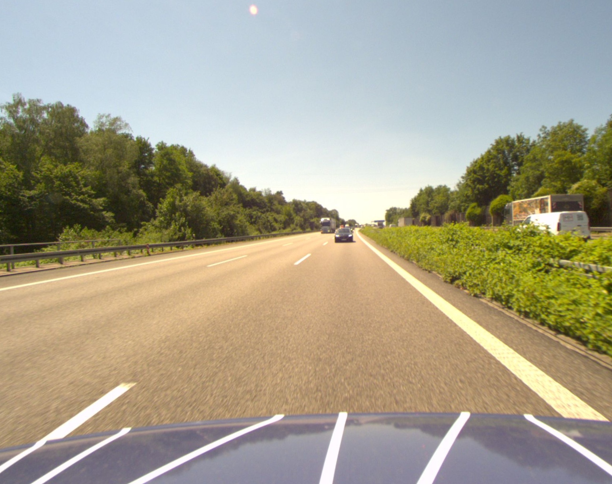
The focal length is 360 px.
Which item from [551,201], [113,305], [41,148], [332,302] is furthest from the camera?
[41,148]

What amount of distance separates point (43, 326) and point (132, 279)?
20.7 ft

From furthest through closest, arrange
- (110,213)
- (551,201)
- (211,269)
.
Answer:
(110,213) > (551,201) > (211,269)

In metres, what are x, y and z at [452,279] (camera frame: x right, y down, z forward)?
(3.80, 0.96, 8.95)

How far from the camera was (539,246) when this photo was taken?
7.44 m

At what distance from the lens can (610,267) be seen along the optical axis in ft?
18.0

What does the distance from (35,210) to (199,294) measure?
5067cm

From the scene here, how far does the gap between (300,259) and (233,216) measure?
34865 mm

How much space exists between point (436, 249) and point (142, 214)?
55.0 metres

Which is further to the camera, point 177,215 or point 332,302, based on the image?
point 177,215

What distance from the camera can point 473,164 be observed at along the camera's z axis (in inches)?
2631

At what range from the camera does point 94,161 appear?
209 ft

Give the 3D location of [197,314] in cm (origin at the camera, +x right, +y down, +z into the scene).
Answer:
(-209, 143, 748)

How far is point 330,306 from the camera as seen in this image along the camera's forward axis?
758 cm

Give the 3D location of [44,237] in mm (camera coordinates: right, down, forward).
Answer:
(-31957, -635, 48513)

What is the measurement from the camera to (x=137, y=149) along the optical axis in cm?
5701

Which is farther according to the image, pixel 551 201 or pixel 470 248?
pixel 551 201

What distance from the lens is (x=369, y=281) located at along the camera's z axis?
10.6 meters

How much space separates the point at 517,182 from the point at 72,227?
63914mm

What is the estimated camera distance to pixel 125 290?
1087cm

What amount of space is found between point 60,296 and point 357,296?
25.9 ft

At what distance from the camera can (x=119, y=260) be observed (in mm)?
21331

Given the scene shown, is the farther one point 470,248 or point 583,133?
point 583,133
